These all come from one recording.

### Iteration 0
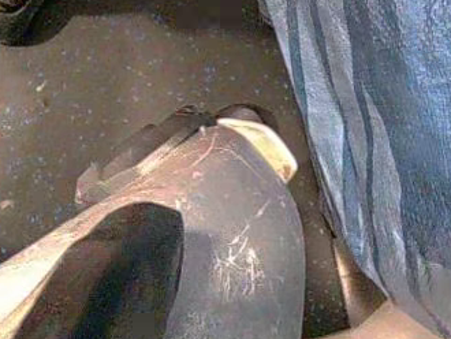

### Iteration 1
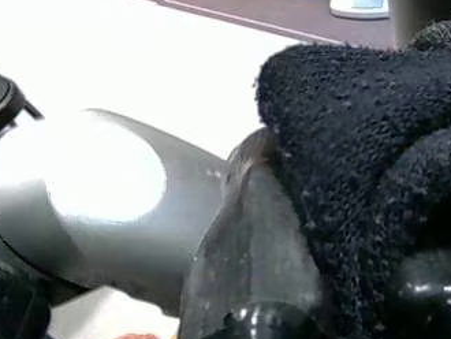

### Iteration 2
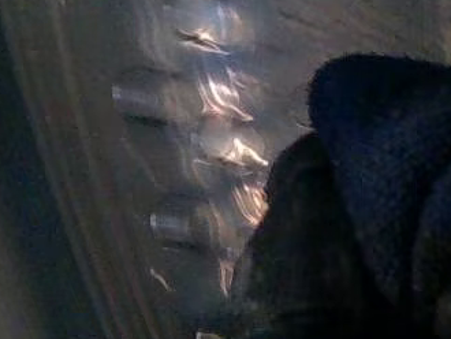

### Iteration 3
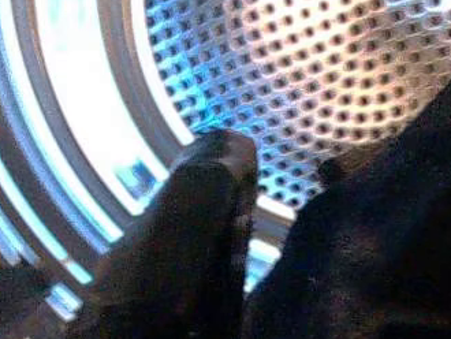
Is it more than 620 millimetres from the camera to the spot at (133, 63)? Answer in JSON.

{"answer": false}

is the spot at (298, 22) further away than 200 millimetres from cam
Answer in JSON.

{"answer": true}

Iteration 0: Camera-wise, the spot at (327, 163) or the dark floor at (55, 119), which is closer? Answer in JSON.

{"answer": "spot at (327, 163)"}

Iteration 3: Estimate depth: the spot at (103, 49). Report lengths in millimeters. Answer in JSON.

{"answer_mm": 426}

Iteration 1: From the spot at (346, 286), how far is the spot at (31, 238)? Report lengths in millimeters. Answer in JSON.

{"answer_mm": 214}

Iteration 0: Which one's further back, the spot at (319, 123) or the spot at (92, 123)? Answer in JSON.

{"answer": "spot at (92, 123)"}

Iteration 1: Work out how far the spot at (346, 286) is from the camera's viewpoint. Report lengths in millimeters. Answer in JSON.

{"answer_mm": 59}

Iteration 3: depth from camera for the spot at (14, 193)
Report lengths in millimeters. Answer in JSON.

{"answer_mm": 419}

